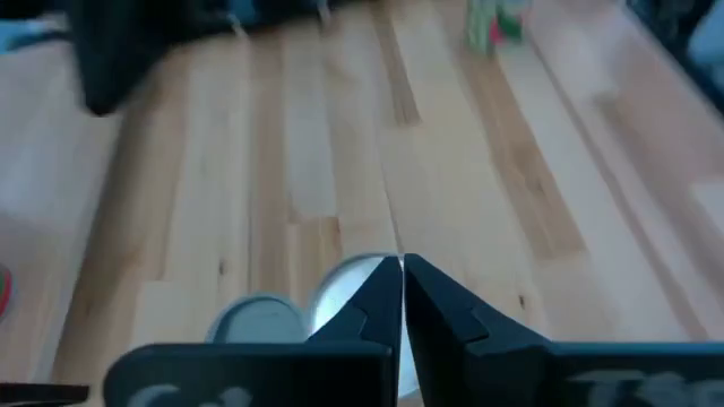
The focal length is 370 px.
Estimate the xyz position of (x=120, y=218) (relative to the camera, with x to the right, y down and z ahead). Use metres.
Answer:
(-0.232, 0.011, 0.344)

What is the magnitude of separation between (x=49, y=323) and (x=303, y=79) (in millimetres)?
305

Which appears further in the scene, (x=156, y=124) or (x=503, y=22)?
(x=156, y=124)

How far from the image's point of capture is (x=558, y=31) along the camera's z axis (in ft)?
1.215

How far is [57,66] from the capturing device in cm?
41.1

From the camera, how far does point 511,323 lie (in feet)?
0.214

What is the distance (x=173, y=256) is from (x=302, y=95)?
20.1 centimetres

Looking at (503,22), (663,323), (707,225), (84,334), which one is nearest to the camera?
(663,323)

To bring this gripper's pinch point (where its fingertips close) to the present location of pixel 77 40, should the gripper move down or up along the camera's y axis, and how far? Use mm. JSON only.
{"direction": "up", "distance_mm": 99}

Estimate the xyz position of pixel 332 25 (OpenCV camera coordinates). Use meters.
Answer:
(-0.040, -0.217, 0.435)

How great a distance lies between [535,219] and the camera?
27.7 centimetres

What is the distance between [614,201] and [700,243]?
0.188 ft

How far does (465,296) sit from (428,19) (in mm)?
410

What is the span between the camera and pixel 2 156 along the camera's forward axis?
1.139ft

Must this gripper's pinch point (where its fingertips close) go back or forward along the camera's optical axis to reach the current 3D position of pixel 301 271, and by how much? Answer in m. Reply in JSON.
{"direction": "forward", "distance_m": 0.179}

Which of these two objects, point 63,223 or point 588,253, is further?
point 63,223

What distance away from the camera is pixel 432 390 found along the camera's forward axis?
0.248 feet

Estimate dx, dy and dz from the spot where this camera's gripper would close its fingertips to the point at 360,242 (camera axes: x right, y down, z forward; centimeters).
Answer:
(-1.4, 0.9, 18.2)

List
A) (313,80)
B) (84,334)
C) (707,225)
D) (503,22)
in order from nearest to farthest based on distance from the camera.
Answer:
(707,225)
(84,334)
(503,22)
(313,80)

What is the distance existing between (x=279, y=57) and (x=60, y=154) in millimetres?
239

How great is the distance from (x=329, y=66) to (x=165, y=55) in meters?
0.227

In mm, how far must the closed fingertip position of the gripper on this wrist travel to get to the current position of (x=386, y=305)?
38

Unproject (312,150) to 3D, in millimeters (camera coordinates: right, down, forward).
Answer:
(-50, -53, 347)

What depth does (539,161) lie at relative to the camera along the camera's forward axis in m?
0.300

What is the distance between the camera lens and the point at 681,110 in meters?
0.302

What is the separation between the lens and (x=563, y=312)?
0.243 meters

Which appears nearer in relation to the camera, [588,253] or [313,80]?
[588,253]
